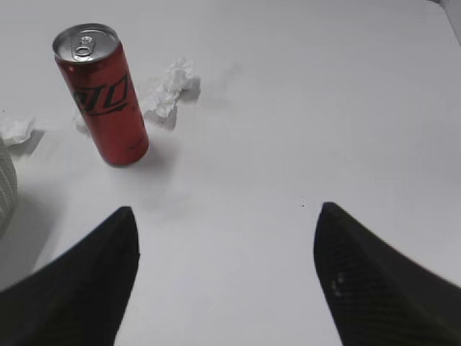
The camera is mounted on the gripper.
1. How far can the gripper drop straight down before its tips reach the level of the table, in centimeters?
20.0
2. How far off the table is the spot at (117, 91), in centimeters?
10.1
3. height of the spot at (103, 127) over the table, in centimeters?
6.3
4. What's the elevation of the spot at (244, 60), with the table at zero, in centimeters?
0.0
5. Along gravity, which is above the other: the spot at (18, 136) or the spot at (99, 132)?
spot at (99, 132)
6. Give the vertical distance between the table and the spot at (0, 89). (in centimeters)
0.0
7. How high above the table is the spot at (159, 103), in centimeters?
2.0
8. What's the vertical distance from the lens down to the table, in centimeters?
31.2
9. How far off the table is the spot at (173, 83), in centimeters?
2.3
